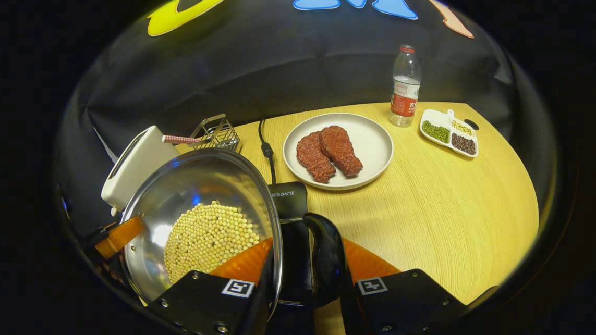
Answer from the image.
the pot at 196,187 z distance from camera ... 22cm
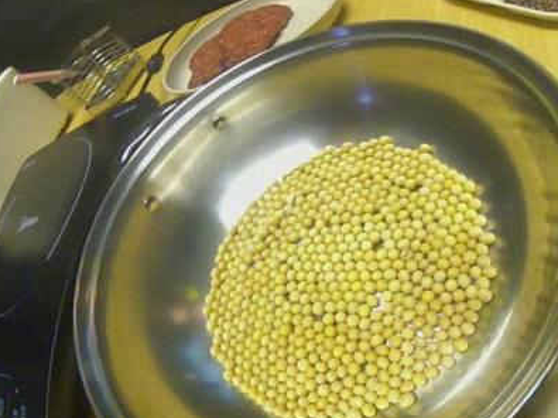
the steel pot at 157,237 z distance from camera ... 29cm
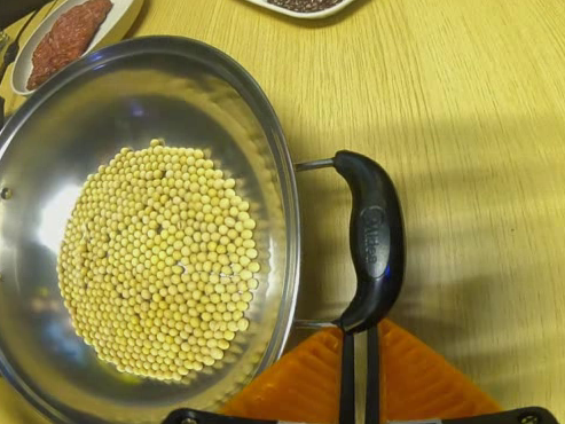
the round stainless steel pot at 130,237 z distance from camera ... 24cm
